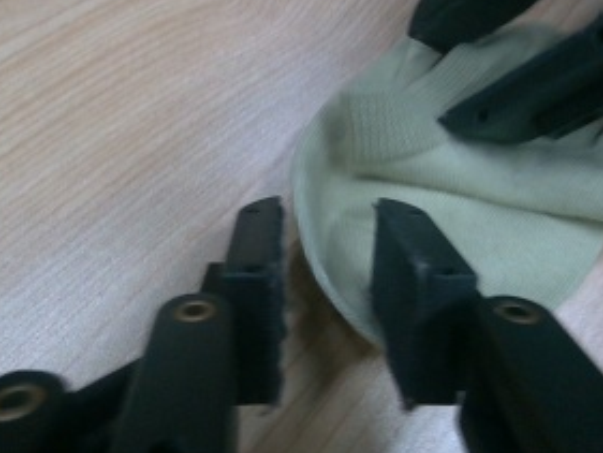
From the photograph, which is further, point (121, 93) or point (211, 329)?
point (121, 93)

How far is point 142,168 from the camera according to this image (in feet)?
0.398

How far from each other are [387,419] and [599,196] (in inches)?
2.68

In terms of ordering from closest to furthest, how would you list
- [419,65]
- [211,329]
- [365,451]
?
[211,329], [365,451], [419,65]

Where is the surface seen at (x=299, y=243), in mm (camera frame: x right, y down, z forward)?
(-1, 4, 103)

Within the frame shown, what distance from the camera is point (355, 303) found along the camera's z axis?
0.334ft

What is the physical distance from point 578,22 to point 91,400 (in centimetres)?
17.3

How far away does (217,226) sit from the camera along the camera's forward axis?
0.386 feet

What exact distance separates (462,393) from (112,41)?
0.130 m

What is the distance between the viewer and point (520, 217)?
10.7cm

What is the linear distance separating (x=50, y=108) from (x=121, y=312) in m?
0.062

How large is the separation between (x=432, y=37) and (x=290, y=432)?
0.326 feet

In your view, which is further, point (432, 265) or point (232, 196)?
point (232, 196)

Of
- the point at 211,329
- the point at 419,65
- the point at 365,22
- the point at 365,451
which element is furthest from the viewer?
the point at 365,22

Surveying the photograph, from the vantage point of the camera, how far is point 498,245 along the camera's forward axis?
10.4 centimetres

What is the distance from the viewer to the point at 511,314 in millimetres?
69

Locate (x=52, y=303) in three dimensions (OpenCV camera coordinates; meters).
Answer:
(-0.059, 0.018, 0.107)

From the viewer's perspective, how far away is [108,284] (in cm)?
11.0

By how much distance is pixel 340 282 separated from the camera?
0.098 m

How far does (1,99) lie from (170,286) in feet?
0.239

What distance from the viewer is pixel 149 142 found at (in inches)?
4.89

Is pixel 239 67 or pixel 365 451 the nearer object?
pixel 365 451

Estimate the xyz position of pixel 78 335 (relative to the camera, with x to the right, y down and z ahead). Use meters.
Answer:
(-0.052, 0.025, 0.106)
